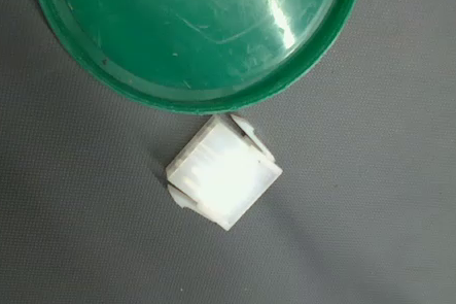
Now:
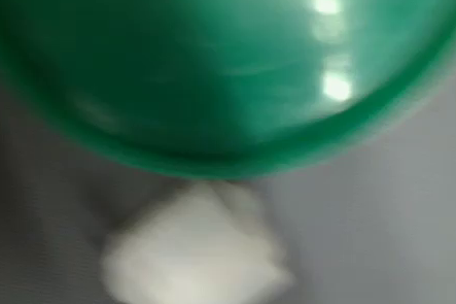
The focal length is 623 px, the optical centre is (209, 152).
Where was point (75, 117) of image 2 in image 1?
[130, 87]
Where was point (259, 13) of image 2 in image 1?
[229, 3]
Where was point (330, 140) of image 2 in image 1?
[288, 74]
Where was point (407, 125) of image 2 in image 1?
[335, 59]
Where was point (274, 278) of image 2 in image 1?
[272, 176]
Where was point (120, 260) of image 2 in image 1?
[171, 177]
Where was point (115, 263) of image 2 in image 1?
[168, 180]
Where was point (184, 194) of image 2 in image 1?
[204, 129]
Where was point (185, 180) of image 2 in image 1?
[203, 119]
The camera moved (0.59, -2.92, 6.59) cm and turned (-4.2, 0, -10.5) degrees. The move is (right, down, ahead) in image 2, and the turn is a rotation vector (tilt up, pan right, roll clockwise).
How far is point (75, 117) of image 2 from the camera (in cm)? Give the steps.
Same point in image 1: (130, 87)
Lens distortion: small
Without the rotation = (130, 87) rotated by (4.2, 0, 10.5) degrees = (147, 27)
Shift in y = 27 − 117 = -90 px
Pixels from centre = 27 − 152 = -125 px
Depth = (focal length × move down − pixels from centre × move ahead) / shift = (623 × (-2.92) − (-125) × 6.59) / (-90) = (-1819.16 − (-823.75)) / (-90) = -995.41 / (-90) = 11.1 cm
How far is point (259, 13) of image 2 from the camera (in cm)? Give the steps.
Same point in image 1: (229, 3)
Lens distortion: small
Without the rotation = (229, 3) rotated by (4.2, 0, 10.5) degrees = (261, -40)
Shift in y = -40 − 13 = -53 px
Pixels from centre = -40 − 152 = -192 px
Depth = (focal length × move down − pixels from centre × move ahead) / shift = (623 × (-2.92) − (-192) × 6.59) / (-53) = (-1819.16 − (-1265.28)) / (-53) = -553.88 / (-53) = 10.5 cm
